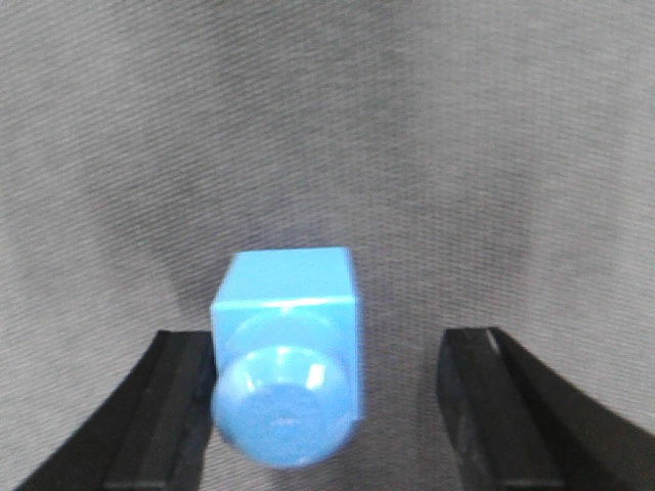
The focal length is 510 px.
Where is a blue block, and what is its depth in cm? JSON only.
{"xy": [288, 403], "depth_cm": 8.9}
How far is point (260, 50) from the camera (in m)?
0.12
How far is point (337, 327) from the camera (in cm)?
10.5
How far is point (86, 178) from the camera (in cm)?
13.4
